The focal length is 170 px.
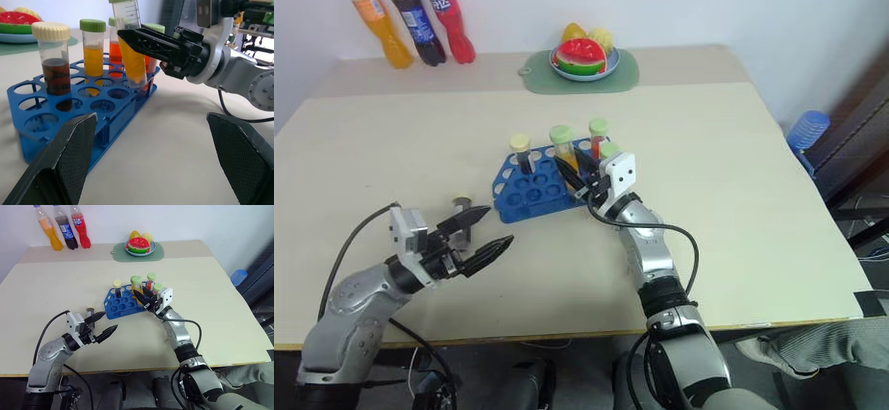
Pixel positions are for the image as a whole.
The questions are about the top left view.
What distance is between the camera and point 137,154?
19.4 centimetres

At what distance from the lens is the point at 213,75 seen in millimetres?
228

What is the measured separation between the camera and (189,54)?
0.188 metres

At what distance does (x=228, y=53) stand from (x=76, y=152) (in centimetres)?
21.9

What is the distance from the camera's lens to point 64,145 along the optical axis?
6.3cm

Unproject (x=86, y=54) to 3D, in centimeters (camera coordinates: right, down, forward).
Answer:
(-7.0, -7.0, 23.8)

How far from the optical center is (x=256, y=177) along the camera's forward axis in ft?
0.203

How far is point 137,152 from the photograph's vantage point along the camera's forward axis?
0.195 m

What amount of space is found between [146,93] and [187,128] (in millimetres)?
97

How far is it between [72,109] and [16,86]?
2.96 inches

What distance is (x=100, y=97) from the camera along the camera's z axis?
0.670 ft

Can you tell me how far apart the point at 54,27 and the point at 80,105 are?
0.275ft

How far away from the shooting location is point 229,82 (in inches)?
9.05

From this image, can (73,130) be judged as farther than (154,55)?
No

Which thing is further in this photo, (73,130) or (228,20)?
(228,20)

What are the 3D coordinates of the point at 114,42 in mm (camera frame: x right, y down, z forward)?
(-39, -106, 292)

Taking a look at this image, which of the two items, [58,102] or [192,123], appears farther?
[192,123]
